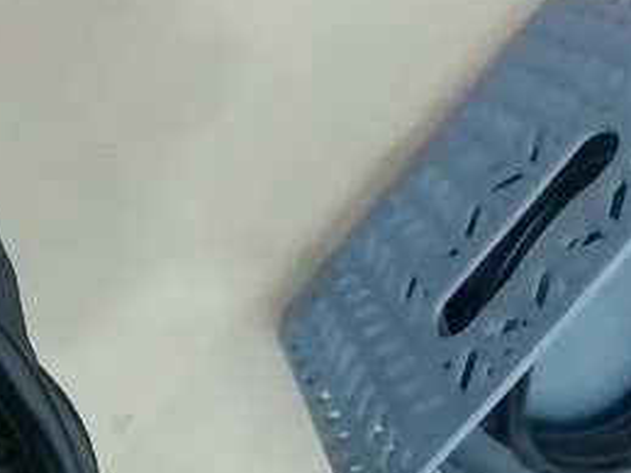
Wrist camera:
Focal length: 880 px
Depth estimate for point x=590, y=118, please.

The distance between the lens and point x=590, y=118 is 0.279 m.

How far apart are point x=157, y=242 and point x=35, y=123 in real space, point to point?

The distance of point x=157, y=242 from point x=35, y=123 is about 0.065 m.

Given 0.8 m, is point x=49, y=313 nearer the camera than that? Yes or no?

Yes

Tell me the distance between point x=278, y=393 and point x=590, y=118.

The vector from point x=278, y=393 to point x=590, y=118 has a length of 0.178 m.

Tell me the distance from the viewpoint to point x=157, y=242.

Point x=157, y=242 sits 0.329 m from the camera.

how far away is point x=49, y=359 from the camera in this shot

From the lens, point x=49, y=359 is about 0.335 m away.

